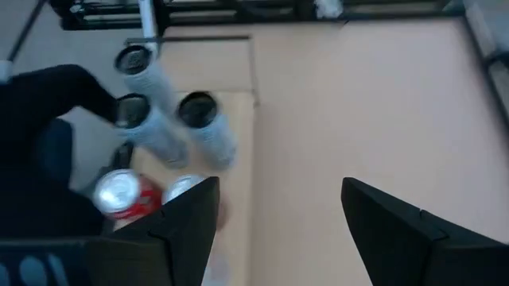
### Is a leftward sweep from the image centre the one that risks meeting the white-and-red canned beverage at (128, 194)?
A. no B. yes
B

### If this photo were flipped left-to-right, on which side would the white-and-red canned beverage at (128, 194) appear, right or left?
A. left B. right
B

